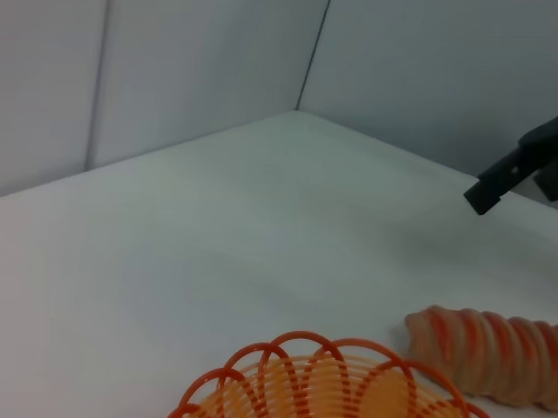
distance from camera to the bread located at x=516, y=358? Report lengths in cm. about 38.9 centimetres
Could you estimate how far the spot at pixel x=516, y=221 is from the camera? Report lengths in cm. about 70.7 centimetres
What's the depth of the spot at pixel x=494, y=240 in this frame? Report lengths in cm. about 64.4 centimetres
